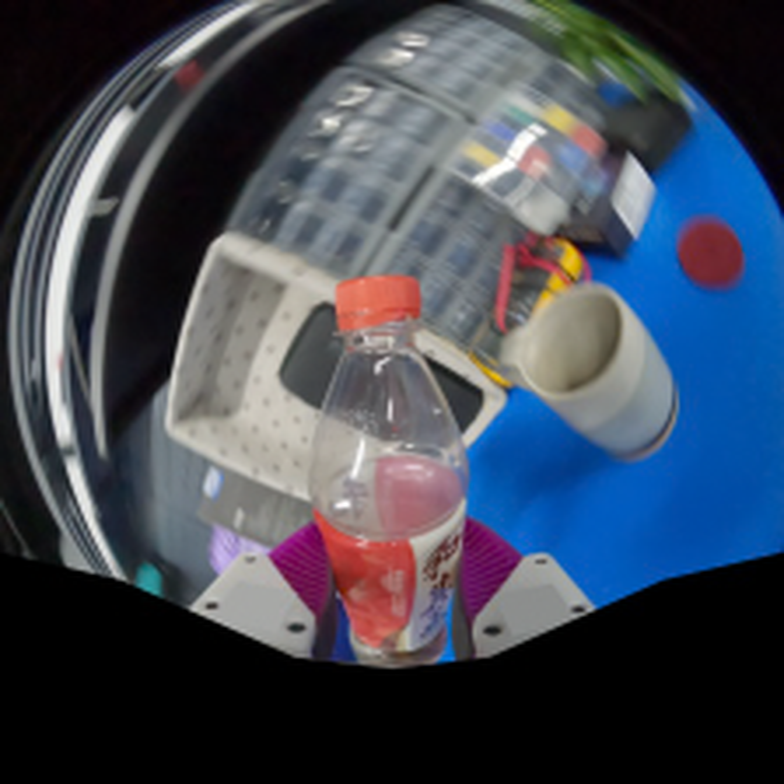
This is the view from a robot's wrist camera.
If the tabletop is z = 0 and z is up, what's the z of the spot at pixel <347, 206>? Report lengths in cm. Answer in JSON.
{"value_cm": 25.9}
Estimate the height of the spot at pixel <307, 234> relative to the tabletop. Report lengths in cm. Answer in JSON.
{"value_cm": 28.2}
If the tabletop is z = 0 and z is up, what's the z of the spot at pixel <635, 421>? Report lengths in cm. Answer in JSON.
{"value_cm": 5.5}
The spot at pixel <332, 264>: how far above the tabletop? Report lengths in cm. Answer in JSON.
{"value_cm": 23.8}
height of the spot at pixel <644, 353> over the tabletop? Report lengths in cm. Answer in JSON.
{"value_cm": 8.2}
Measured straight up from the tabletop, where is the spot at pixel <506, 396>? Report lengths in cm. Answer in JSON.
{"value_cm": 0.0}
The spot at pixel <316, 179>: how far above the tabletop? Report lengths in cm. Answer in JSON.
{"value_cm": 30.9}
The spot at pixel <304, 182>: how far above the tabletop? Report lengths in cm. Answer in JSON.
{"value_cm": 32.0}
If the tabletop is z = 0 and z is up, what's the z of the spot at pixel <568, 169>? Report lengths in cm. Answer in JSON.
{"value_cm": 8.3}
